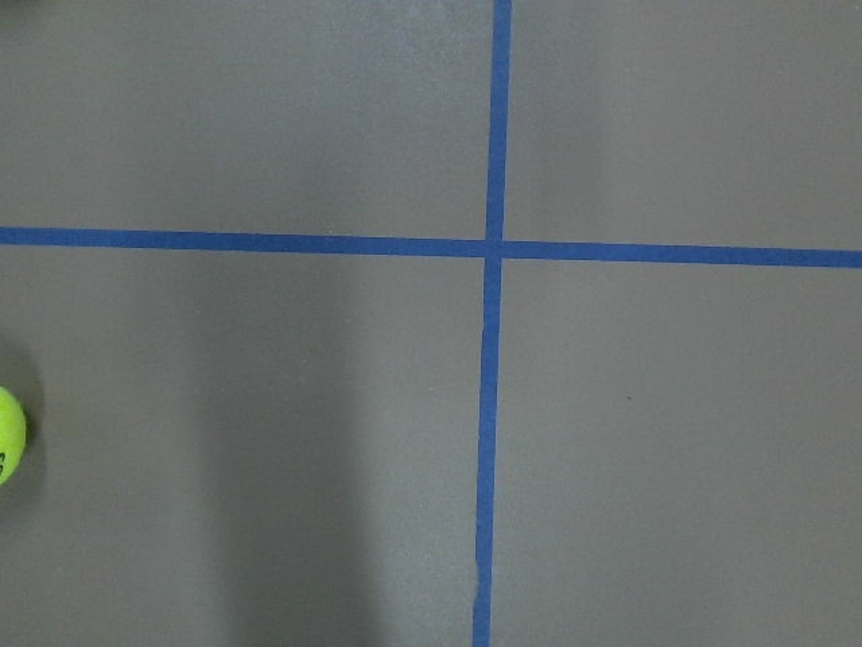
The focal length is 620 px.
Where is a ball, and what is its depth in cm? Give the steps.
Pixel: (14, 423)
Edge pixels: (12, 395), (12, 472)
Size in pixels = 472 − 395 = 77 px
Actual size ≈ 4.1 cm
Distance from the camera = focal length × actual size ÷ size in pixels = 620 × 4.1 ÷ 77 = 33.0 cm
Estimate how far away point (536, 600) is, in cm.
36.6
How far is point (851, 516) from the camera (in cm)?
36.6
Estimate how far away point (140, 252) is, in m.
0.355
